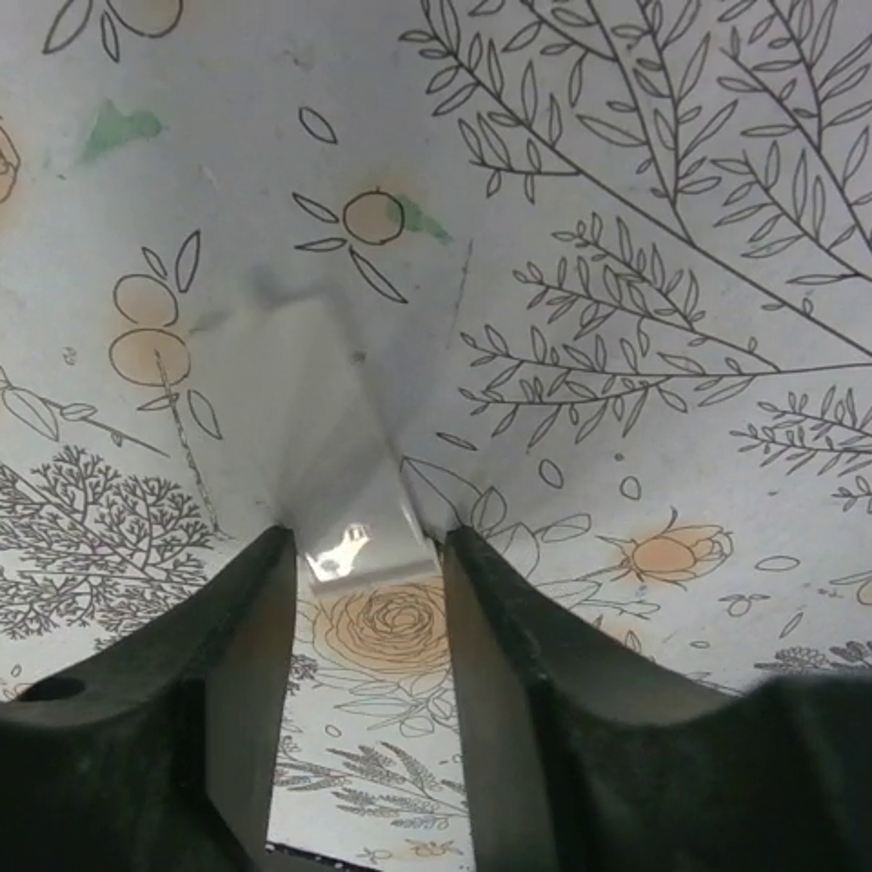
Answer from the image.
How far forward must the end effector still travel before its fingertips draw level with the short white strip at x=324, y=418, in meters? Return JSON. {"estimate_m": 0.006}
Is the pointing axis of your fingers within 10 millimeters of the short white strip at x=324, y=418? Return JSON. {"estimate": false}
